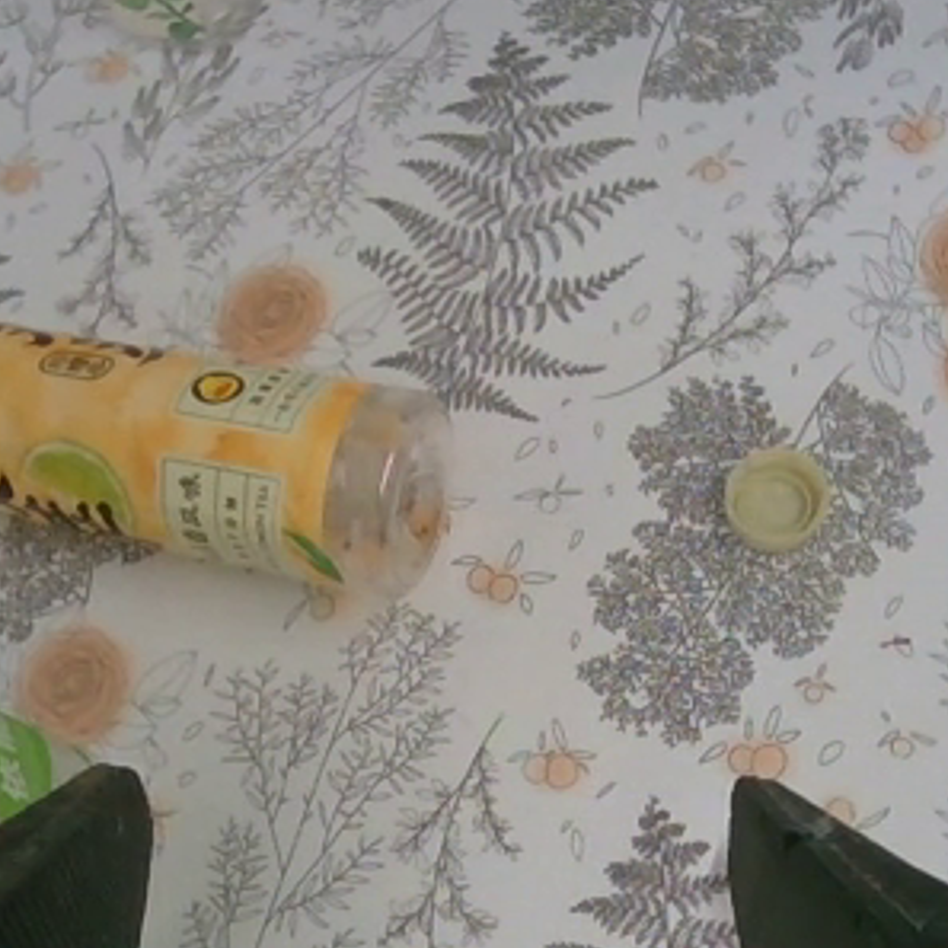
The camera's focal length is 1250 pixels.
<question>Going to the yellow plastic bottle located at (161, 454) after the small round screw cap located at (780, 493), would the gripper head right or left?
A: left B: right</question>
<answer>A: left</answer>
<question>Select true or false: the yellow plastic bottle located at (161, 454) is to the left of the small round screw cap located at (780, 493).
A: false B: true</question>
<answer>B: true</answer>
